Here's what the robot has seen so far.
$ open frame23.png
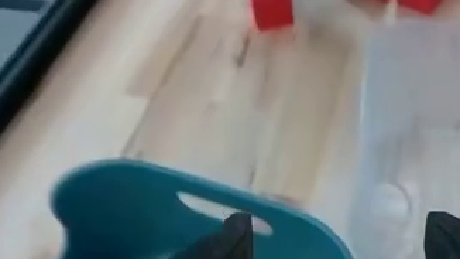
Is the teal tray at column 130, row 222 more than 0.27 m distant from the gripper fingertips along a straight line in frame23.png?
no
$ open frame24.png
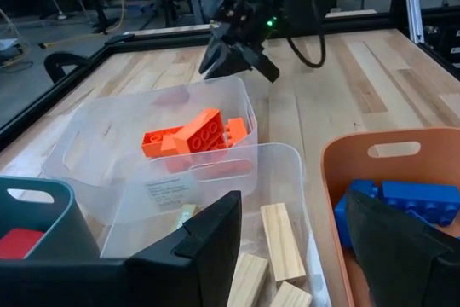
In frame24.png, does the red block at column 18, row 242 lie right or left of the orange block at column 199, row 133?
left
